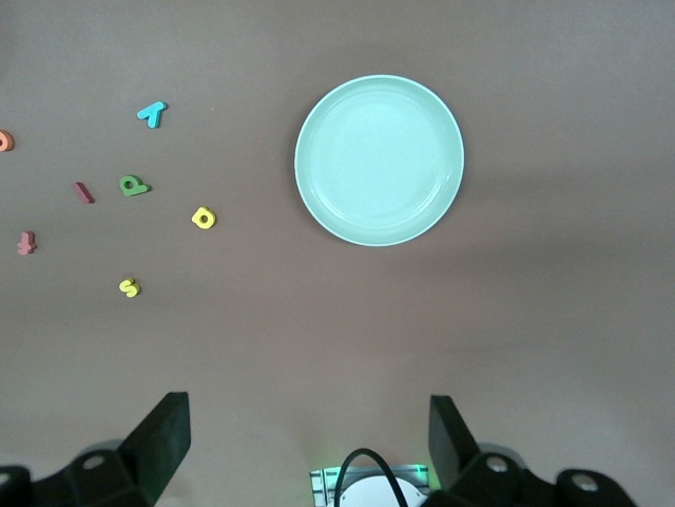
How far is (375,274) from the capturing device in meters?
0.553

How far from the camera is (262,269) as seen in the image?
0.554 m

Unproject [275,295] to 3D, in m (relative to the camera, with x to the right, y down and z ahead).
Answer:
(-0.089, 0.056, 0.566)

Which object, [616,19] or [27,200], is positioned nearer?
[616,19]

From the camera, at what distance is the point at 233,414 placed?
25.19 inches

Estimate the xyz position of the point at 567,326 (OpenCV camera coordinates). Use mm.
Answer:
(324, 102, 576)

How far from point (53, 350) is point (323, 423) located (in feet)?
1.384

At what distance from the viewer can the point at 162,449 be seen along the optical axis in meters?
0.127

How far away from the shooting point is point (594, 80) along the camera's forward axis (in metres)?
0.466

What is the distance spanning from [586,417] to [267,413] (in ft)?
1.641

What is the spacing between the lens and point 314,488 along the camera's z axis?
0.692 metres

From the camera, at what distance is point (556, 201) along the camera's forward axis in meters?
0.514

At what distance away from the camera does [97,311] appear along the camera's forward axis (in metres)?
0.579

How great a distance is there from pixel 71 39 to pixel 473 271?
1.838ft

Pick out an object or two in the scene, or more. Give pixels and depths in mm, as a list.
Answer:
- green plate (379, 158): 495 mm

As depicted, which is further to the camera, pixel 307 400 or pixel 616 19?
pixel 307 400

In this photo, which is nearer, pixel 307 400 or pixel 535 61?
pixel 535 61

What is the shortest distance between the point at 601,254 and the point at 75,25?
27.51 inches
